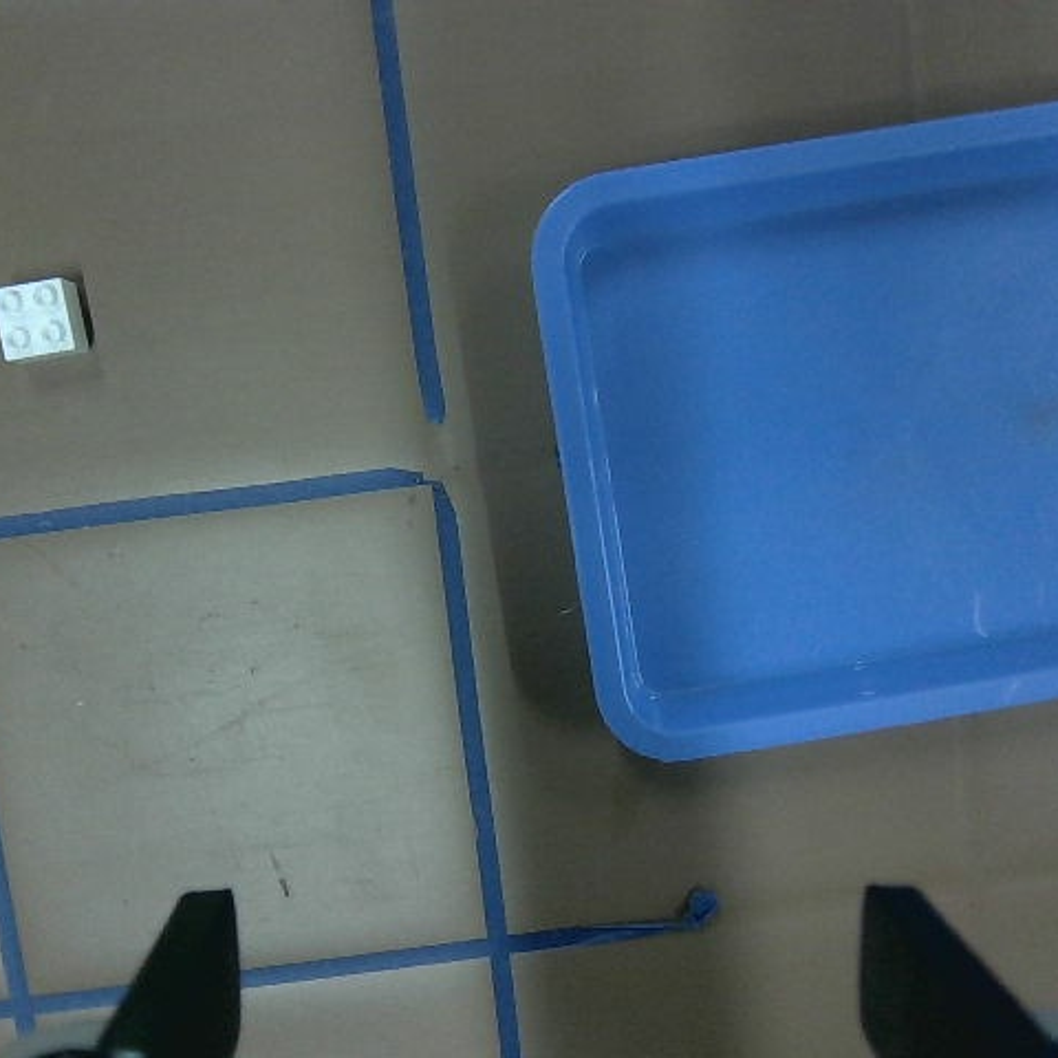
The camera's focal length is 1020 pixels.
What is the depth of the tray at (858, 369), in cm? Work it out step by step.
Physical size ≈ 26.2 cm
Edges: (846, 136), (933, 716)
Size in the image = √((933 - 846)² + (716 - 136)²) = 586 px
Depth = focal length × physical size / size in the image = 1020 × 26.2 / 586 = 45.6 cm
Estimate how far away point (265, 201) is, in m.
0.472
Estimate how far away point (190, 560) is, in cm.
48.9
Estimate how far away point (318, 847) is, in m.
0.507
